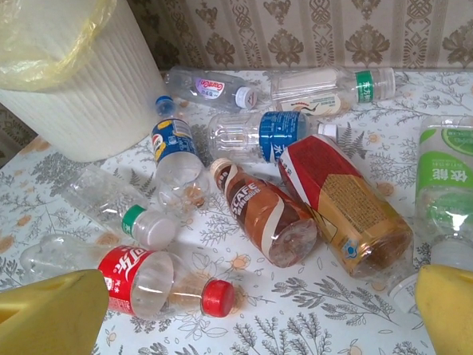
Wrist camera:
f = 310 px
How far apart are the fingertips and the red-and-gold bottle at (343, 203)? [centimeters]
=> About 19 centimeters.
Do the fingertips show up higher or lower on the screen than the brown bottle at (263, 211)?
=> The fingertips are lower in the photo.
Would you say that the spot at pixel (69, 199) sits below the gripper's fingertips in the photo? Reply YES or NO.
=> NO.
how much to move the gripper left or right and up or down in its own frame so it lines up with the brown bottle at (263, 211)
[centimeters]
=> The in-plane displacement from the gripper axis to the brown bottle at (263, 211) amounts to 1 centimeter to the right and 9 centimeters down.
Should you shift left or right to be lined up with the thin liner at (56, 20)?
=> left
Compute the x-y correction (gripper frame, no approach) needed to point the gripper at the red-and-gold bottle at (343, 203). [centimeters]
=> The gripper should go 7 centimeters to the right and 7 centimeters down.
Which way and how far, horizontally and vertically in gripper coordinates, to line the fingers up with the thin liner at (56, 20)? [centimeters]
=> To center the thin liner at (56, 20) on the tool axis, the gripper moves 23 centimeters to the left and 7 centimeters up.
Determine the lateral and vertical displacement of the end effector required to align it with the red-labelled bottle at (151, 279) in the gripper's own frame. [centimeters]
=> The alignment correction needed for the red-labelled bottle at (151, 279) in the tool frame is 10 centimeters to the left and 15 centimeters down.
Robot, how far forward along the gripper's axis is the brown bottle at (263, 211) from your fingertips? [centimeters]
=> Still 17 centimeters.
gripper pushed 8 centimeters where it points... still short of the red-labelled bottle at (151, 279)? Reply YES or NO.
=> YES.
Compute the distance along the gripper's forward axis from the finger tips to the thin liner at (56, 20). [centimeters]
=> 32 centimeters or so.
